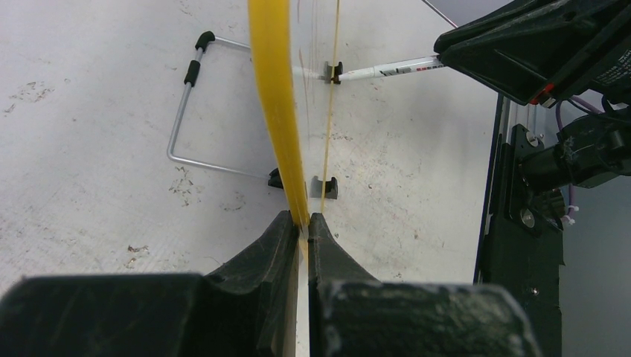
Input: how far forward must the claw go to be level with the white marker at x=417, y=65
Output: approximately 15.5 cm
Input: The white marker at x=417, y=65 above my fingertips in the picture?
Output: yes
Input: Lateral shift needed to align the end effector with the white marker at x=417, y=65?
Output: 8.6 cm right
